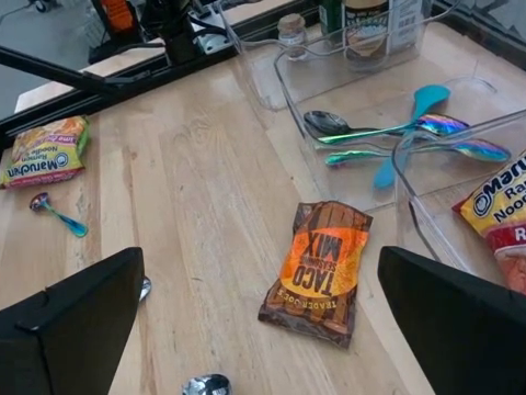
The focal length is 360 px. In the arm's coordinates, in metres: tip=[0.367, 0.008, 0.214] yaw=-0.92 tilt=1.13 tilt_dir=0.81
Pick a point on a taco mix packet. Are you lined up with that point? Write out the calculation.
Taco mix packet: pixel (319, 270)
Where the gripper would land if lowered straight down: below the picture
Offset right in the picture ≈ 0.013 m
Offset up in the picture ≈ 0.102 m
Picture right, in the arm's axes = (cos(yaw), sin(yaw)) = (cos(-0.92), sin(-0.92)) = (0.606, -0.796)
Picture up, in the arm's axes = (-sin(yaw), cos(yaw)) = (0.796, 0.606)
Move = offset right × picture right + offset up × picture up = 0.013 × (0.606, -0.796) + 0.102 × (0.796, 0.606) = (0.089, 0.051) m
Target = tip + move = (0.367, 0.008) + (0.089, 0.051) = (0.456, 0.059) m
Distance to move = √(0.089² + 0.051²) = 0.103 m
Lined up (within 0.02 m)? 0.103 ≥ 0.02, so no
